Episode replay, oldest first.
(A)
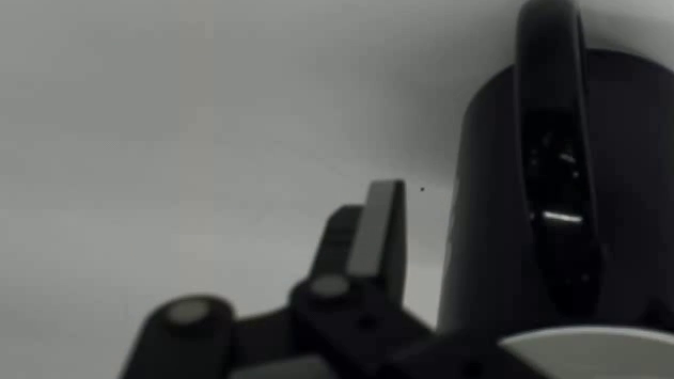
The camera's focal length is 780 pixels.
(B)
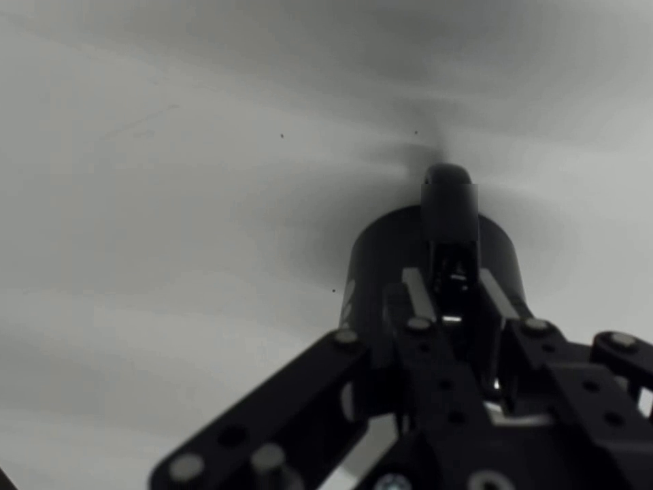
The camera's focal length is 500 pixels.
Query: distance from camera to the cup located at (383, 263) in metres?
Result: about 0.203 metres
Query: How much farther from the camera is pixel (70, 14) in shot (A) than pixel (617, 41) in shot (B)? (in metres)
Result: 0.096 metres
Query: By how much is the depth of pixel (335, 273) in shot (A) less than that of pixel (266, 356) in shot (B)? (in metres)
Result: 0.212 metres
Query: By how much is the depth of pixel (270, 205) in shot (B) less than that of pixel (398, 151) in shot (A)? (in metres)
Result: 0.041 metres
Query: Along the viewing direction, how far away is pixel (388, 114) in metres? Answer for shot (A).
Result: about 0.273 metres
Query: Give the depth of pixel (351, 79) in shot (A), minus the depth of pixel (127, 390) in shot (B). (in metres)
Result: -0.125 metres
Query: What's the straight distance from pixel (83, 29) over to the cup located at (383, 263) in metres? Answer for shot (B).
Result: about 0.147 metres
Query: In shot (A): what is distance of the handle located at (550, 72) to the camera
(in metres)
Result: about 0.173 metres
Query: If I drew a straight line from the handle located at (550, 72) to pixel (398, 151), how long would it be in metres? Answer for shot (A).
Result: about 0.117 metres
